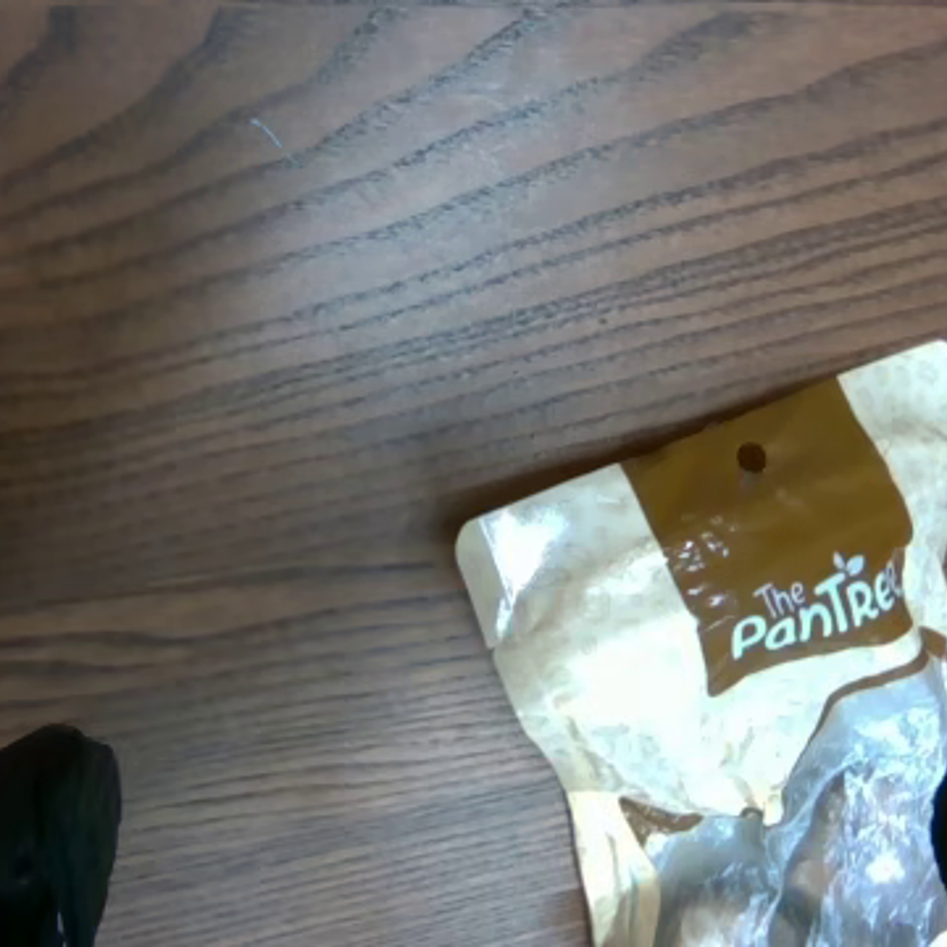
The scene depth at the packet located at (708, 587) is 0.19 m.
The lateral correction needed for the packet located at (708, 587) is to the right.
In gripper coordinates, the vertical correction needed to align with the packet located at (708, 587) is 0.04 m down.
